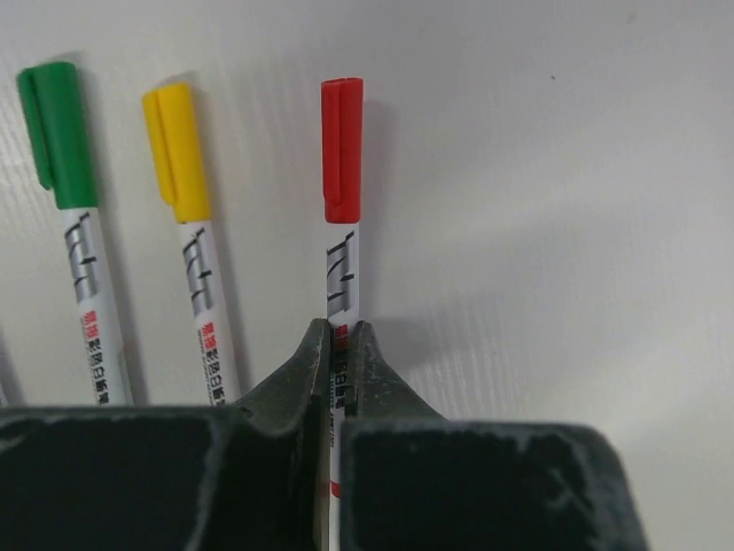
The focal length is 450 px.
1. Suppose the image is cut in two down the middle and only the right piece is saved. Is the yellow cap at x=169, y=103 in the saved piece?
no
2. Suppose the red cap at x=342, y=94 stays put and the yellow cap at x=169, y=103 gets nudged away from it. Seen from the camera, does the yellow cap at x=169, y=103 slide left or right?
left
